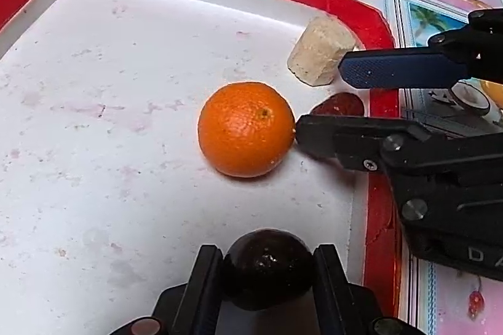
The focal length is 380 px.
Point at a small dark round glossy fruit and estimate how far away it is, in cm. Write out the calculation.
Pixel: (267, 267)
Edges: (257, 230), (276, 304)
Apparent span = √((276 − 257)² + (304 − 230)²) = 76 px
True span ≈ 2.4 cm
Depth = focal length × true span ÷ apparent span = 380 × 2.4 ÷ 76 = 12.0 cm
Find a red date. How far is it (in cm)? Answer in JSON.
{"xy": [345, 103], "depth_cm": 16.3}
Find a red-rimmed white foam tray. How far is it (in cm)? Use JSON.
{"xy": [34, 189], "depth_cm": 13.0}
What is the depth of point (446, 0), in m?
0.294
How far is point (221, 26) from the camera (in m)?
0.206
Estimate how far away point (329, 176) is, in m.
0.162
